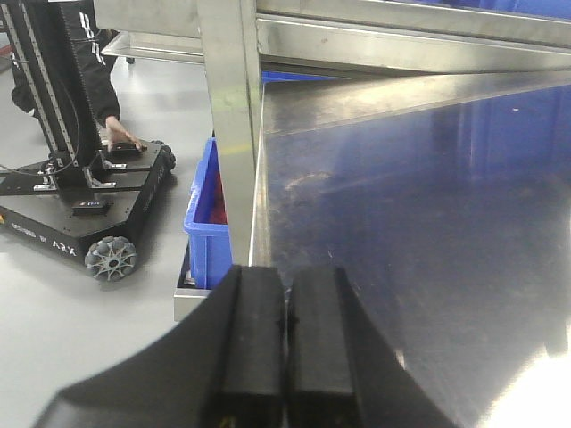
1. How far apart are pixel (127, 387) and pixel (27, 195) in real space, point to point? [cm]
175.6 centimeters
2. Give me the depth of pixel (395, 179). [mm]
376 millimeters
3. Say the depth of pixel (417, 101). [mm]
510 millimeters
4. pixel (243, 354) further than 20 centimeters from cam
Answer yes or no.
No
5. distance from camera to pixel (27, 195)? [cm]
158.9 centimeters
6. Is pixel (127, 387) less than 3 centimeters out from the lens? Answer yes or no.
No
